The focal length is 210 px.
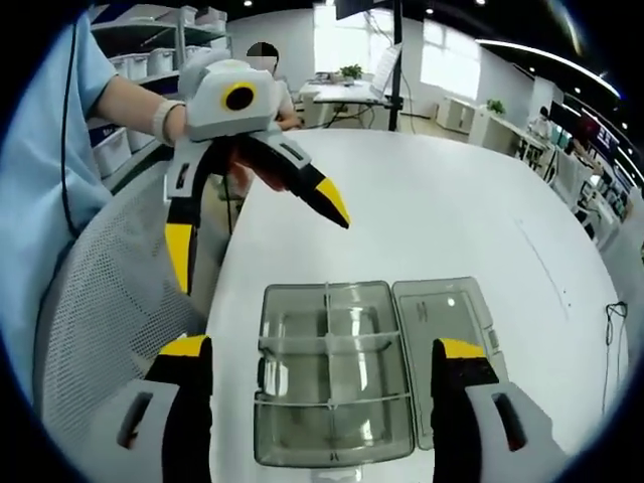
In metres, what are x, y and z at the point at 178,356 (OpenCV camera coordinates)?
(-0.091, 0.069, 0.099)

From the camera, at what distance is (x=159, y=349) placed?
0.175 m

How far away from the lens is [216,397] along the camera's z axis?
150 millimetres

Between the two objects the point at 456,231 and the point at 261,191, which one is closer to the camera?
the point at 456,231

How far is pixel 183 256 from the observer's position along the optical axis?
4.33 inches

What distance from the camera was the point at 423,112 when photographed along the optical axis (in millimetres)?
3577

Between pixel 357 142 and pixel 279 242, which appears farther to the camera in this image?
pixel 357 142

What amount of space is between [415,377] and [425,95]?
5.032m

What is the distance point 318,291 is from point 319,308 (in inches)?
1.44

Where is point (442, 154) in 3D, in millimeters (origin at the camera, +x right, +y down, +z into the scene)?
(359, -278, 526)

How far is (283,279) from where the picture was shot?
24.9 centimetres

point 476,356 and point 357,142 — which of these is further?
point 357,142

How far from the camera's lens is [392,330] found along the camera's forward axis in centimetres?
17.6

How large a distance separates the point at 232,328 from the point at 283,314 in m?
0.059

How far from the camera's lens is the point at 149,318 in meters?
0.179

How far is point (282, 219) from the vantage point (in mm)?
323

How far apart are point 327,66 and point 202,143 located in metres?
4.733
